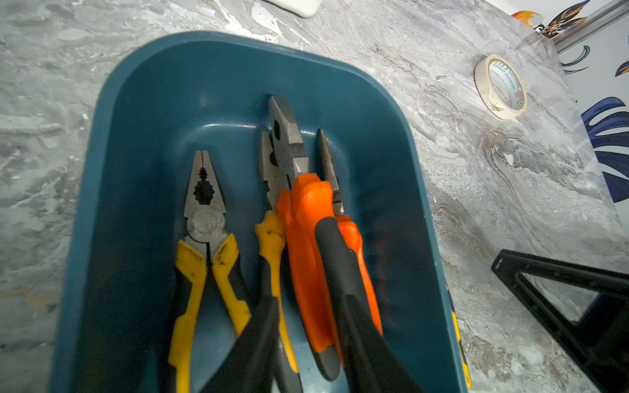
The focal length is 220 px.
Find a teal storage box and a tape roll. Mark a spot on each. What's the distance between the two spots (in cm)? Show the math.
Teal storage box: at (184, 97), depth ~ 12.8 cm
Tape roll: at (499, 84), depth ~ 33.8 cm
Offset in the image plane ~ 37.7 cm
Depth offset = 33.8 - 12.8 = 21.0 cm
Distance = sqrt(offset in the image plane**2 + depth offset**2) = sqrt(37.7**2 + 21.0**2) = 43.2 cm
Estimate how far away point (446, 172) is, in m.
0.248
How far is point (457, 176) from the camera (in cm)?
25.4
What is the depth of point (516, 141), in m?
0.325
